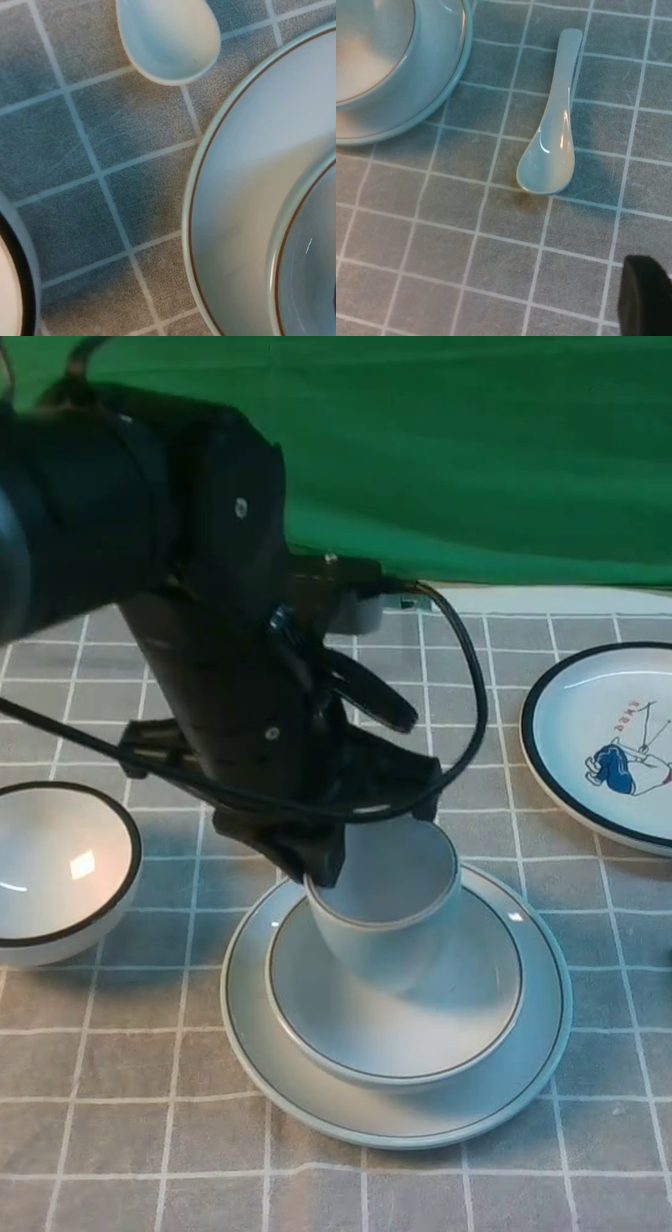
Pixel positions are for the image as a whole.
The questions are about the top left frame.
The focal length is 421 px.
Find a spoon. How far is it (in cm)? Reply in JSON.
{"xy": [168, 39], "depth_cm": 16.1}
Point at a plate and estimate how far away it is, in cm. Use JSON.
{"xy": [264, 117], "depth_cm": 17.4}
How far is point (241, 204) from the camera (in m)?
0.180
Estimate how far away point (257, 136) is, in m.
0.175
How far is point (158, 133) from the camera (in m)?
0.183
